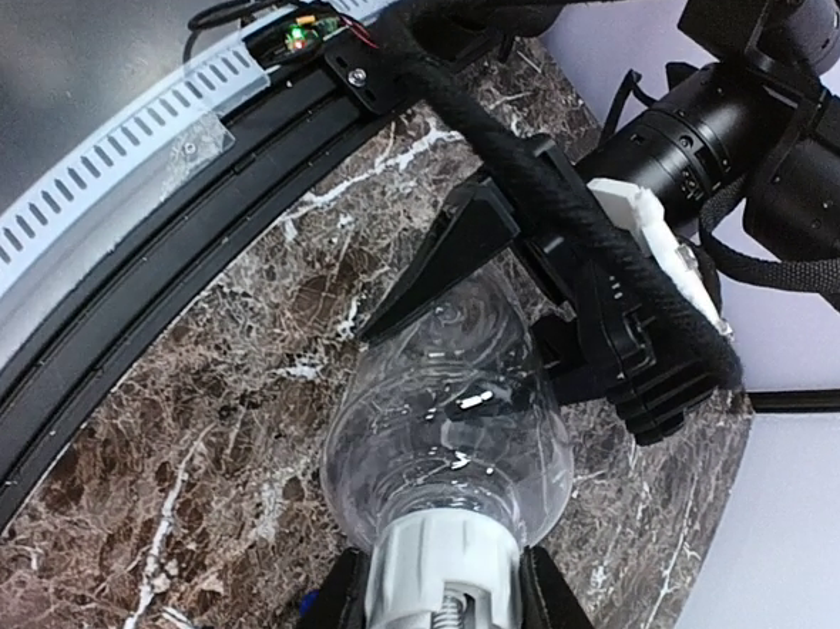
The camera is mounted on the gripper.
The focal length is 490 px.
Pushing the white cap at (444, 602) to the labelled bottle at (447, 457) moves it, in depth from the camera, farther
The answer for where the labelled bottle at (447, 457) is vertically in the image relative to the white cap at (444, 602) is up.
